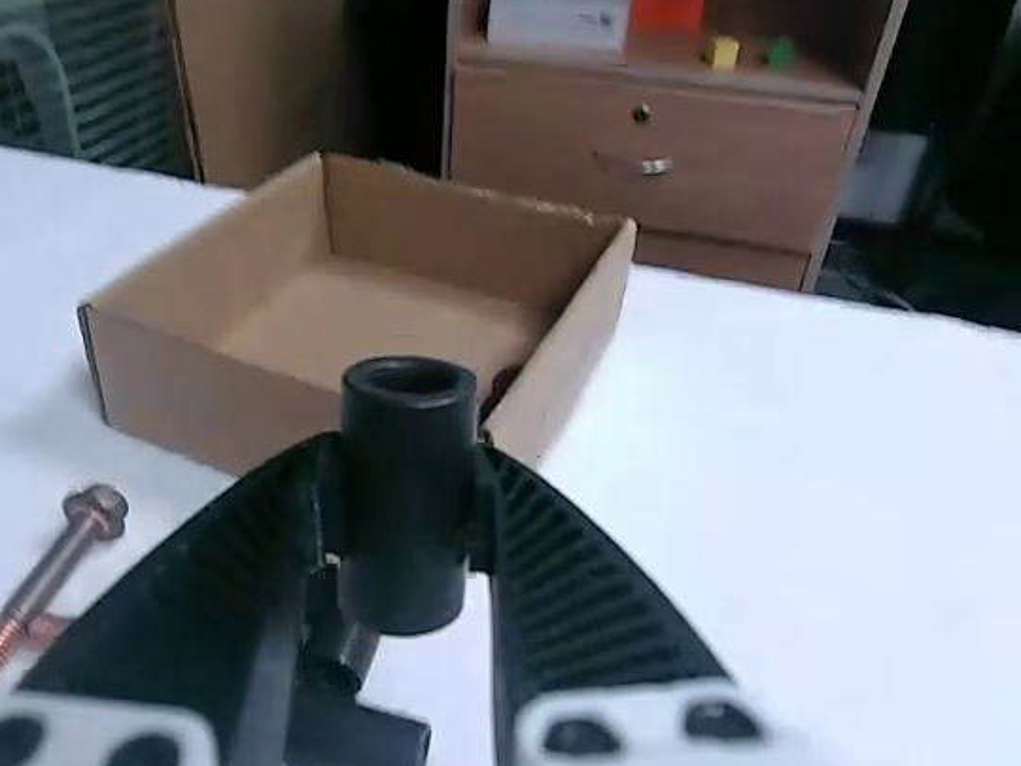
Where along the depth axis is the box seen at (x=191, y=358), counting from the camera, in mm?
273 mm.
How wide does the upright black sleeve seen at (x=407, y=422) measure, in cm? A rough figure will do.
2 cm.
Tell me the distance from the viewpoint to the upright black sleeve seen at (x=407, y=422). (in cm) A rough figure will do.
12 cm.
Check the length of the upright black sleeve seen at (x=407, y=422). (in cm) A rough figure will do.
4 cm.
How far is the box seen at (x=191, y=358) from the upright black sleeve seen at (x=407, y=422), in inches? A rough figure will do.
7 in.
